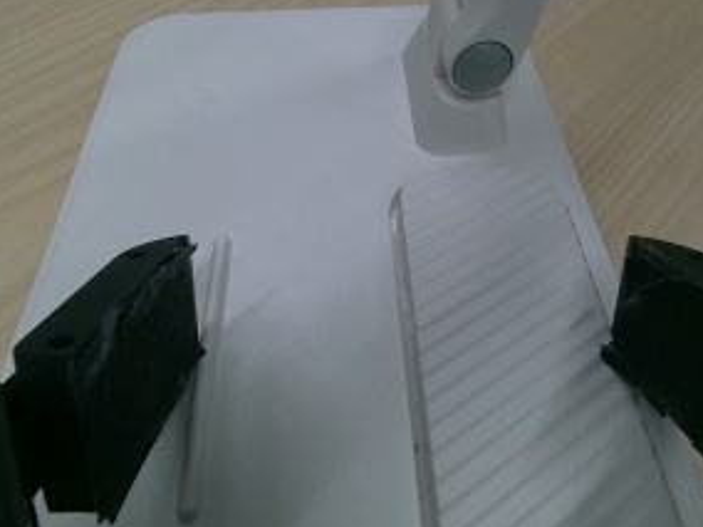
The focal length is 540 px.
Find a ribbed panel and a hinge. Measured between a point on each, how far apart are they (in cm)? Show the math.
Ribbed panel: at (506, 317), depth ≈ 12.2 cm
Hinge: at (474, 58), depth ≈ 12.9 cm
Gap in the image plane ≈ 6.2 cm
Depth gap = 12.9 - 12.2 = 0.7 cm
Straight-line distance = sqrt(gap in the image plane^2 + depth gap^2) = sqrt(6.2^2 + 0.7^2) = 6.2 cm
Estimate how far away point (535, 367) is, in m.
0.115
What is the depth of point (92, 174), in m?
0.146
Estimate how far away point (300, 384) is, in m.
0.113
